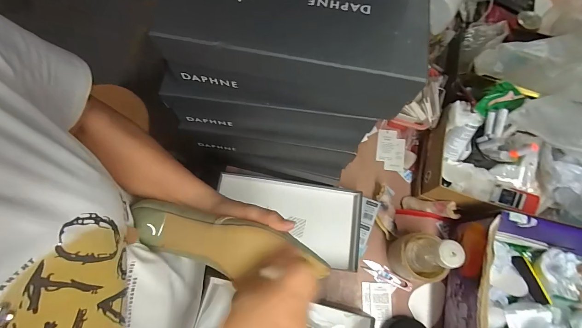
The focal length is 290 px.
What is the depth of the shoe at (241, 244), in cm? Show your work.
Edges: (134, 226), (329, 270)
Actual size across the line of sight ≈ 22.7 cm
Apparent size = √((329 − 134)² + (270 − 226)²) = 200 px
Distance = focal length × actual size ÷ apparent size = 290 × 22.7 ÷ 200 = 32.9 cm
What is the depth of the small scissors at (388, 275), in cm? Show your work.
Edges: (361, 266), (412, 286)
Actual size across the line of sight ≈ 11.0 cm
Apparent size = √((412 − 361)² + (286 − 266)²) = 55 px
Distance = focal length × actual size ÷ apparent size = 290 × 11.0 ÷ 55 = 58.0 cm
